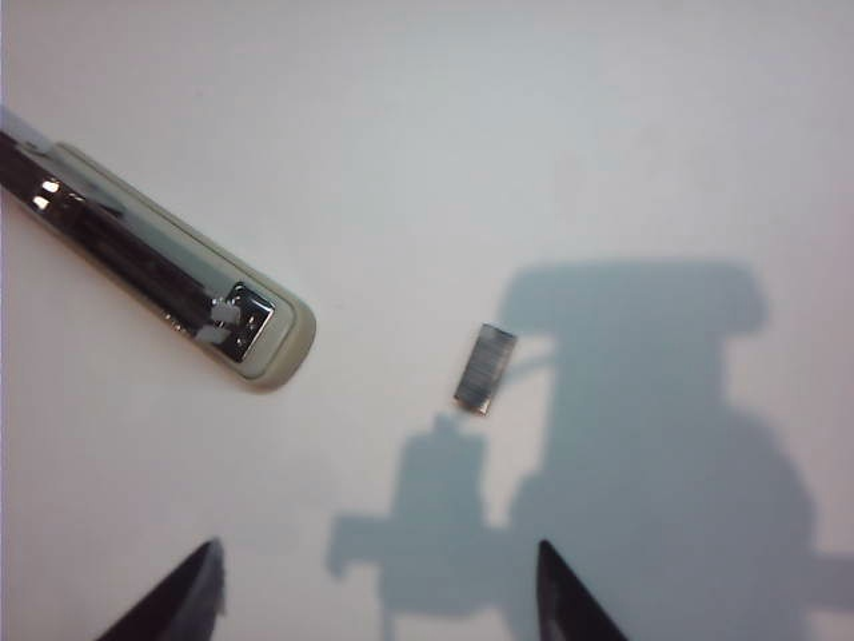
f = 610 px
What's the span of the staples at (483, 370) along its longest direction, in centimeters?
Around 3.2 centimeters.
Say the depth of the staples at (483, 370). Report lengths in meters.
Around 0.217 meters.
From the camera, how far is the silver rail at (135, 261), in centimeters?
Around 22.8 centimeters.
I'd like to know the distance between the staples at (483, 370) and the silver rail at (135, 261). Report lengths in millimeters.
Around 136 millimeters.
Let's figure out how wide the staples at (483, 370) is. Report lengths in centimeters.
Around 1.4 centimeters.
